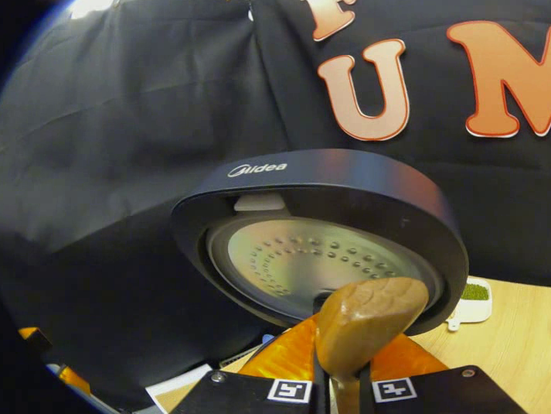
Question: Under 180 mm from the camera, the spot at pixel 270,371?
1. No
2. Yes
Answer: 2

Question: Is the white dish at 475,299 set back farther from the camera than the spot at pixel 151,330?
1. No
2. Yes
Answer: 1

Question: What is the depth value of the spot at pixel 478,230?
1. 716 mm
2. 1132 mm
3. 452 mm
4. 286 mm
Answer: 3

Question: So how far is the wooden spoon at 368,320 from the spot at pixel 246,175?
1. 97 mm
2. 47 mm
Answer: 1

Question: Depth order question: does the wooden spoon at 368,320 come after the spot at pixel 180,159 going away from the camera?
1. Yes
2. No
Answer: 2

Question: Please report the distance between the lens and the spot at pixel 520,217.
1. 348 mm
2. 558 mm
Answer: 1

